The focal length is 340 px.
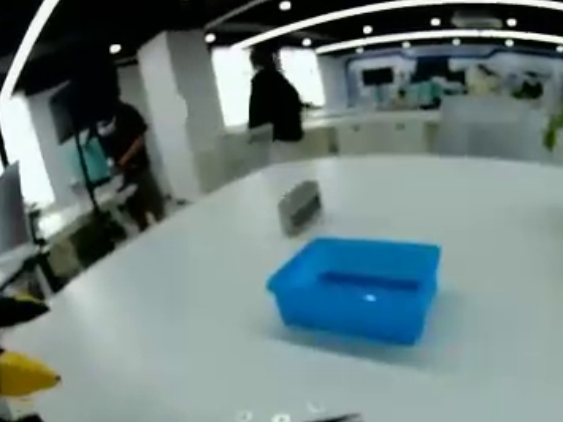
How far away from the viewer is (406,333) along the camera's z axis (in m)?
0.28

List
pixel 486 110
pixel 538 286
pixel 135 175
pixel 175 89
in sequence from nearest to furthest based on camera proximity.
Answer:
pixel 538 286 → pixel 486 110 → pixel 135 175 → pixel 175 89

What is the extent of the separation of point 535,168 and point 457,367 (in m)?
0.76

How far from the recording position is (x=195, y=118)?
420.5cm

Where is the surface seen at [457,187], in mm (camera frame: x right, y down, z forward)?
(371, -65, 656)

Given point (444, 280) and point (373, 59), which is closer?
point (444, 280)

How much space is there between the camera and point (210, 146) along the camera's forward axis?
14.479 feet

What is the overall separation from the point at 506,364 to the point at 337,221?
1.328ft

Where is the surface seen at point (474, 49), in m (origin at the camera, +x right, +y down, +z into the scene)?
(2.725, -2.703, 4.170)

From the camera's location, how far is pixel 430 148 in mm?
2546

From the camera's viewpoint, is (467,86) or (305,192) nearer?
(305,192)

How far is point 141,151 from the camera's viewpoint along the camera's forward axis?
8.239 ft

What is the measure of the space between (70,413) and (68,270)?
2.79 metres

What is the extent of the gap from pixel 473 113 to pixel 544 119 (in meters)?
0.47

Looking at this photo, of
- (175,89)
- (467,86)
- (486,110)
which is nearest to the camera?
(486,110)

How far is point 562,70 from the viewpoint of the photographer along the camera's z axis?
338.0 centimetres

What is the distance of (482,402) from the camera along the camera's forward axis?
197 millimetres

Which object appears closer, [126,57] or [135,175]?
[135,175]

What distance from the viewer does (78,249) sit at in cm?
252.3

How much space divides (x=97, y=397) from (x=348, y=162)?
35.95 inches

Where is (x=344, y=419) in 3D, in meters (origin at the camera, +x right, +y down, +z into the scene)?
(0.046, 0.162, 0.223)

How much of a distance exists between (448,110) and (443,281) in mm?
1391

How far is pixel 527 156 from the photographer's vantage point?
1.33 meters
